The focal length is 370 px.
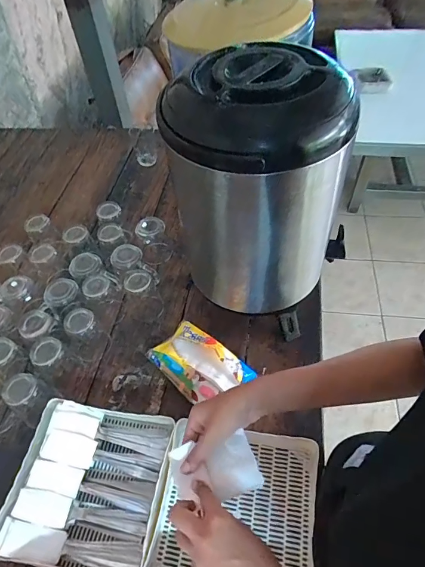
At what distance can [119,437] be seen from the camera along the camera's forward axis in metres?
0.575

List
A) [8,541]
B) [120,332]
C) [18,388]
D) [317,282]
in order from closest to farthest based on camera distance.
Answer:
[8,541], [18,388], [317,282], [120,332]

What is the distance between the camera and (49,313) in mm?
688

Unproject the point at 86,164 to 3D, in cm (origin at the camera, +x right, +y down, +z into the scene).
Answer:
(-36.2, -34.1, 105.5)

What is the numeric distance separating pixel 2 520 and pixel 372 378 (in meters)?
0.518

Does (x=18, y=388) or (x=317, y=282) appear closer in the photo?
(x=18, y=388)

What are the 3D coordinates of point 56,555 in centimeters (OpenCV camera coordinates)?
(-20.8, 36.3, 49.1)

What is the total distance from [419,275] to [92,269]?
1407 mm

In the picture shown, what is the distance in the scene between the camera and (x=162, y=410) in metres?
0.645

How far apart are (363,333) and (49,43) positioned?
173.0 cm

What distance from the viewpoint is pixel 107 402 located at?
0.637 meters

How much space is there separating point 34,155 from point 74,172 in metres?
0.232

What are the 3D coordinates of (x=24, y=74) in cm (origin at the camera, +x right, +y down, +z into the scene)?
(-68.5, -75.9, 133.9)

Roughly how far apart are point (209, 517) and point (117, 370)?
14.51 inches

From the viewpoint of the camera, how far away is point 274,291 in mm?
594

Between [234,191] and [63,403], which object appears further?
[63,403]

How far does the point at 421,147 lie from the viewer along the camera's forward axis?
1.414 meters

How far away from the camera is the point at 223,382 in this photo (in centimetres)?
59.5

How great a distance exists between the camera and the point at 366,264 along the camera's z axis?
1.618 meters

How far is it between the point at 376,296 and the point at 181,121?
4.399 feet

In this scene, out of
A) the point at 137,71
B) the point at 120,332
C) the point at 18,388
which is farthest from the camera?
the point at 137,71

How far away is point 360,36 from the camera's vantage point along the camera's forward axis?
6.493 ft

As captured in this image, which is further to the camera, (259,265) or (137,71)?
(137,71)
